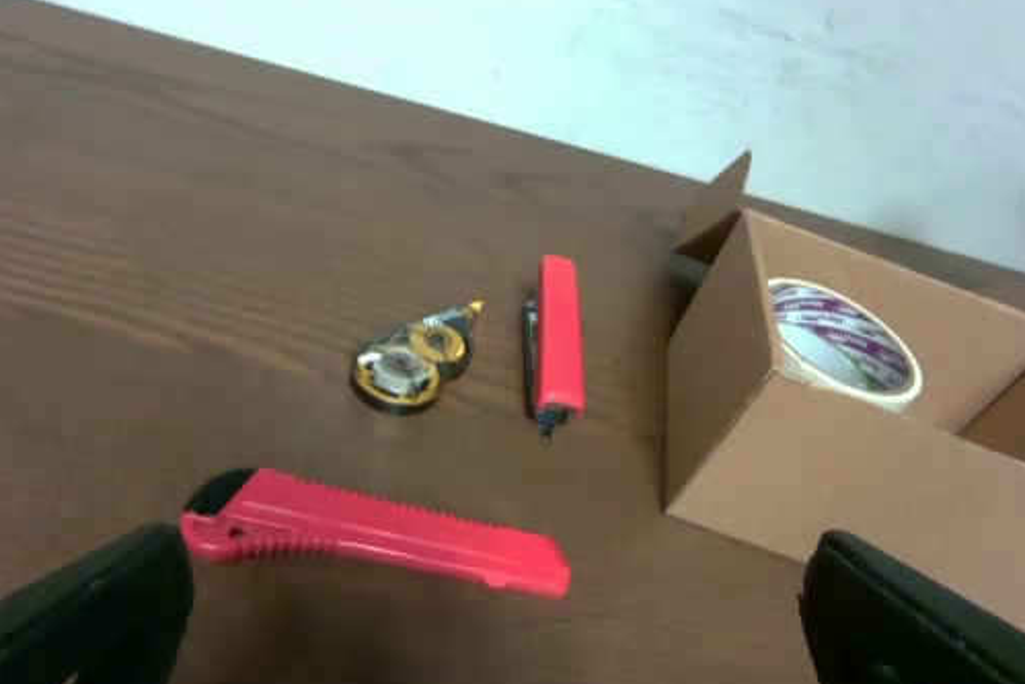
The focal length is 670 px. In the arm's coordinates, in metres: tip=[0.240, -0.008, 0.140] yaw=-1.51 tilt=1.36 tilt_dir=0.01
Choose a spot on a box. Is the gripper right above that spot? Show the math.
Box: pixel (989, 481)
Going straight down, the gripper lands: below the image
Offset right in the image ~ 0.209 m
Offset up in the image ~ 0.107 m
Image right, in the arm's axes = (cos(yaw), sin(yaw)) = (cos(-1.51), sin(-1.51)) = (0.061, -0.998)
Image up, in the arm's axes = (-sin(yaw), cos(yaw)) = (0.998, 0.061)
Move = offset right * image right + offset up * image up = 0.209 * (0.061, -0.998) + 0.107 * (0.998, 0.061) = (0.120, -0.202) m
Goal = tip + move = (0.240, -0.008) + (0.120, -0.202) = (0.360, -0.210) m
Length of the move = sqrt(0.120**2 + (-0.202)**2) = 0.235 m
Lined up (within 0.02 m)? 0.235 >= 0.02, so no
